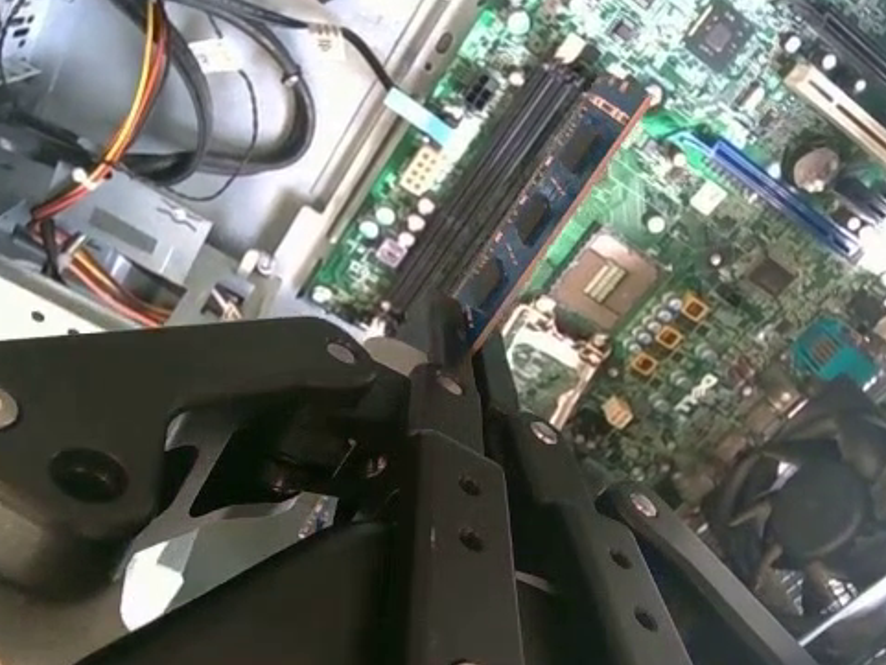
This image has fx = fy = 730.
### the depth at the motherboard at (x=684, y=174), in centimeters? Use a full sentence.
Relative to the camera, the motherboard at (x=684, y=174) sits at a depth of 32.7 cm.

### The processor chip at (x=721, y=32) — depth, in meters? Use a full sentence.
In this image, the depth of the processor chip at (x=721, y=32) is roughly 0.297 m.

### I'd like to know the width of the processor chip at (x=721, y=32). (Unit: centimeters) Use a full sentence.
Measured across, the processor chip at (x=721, y=32) comes to 2.2 cm.

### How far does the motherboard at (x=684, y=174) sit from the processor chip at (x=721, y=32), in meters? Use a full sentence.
The 3D distance between the processor chip at (x=721, y=32) and the motherboard at (x=684, y=174) comes to 0.059 m.

